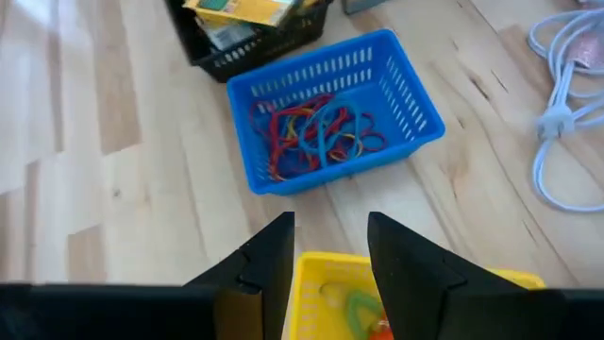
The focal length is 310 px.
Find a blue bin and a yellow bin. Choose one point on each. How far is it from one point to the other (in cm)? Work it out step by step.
Blue bin: pixel (360, 69), depth ≈ 29.6 cm
Yellow bin: pixel (324, 267), depth ≈ 21.8 cm
Offset in the image plane ≈ 17.2 cm
Depth offset = 29.6 - 21.8 = 7.8 cm
Straight-line distance = sqrt(offset in the image plane^2 + depth offset^2) = sqrt(17.2^2 + 7.8^2) = 18.9 cm
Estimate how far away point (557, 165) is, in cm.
26.1
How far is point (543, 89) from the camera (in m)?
0.290
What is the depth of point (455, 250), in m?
0.249
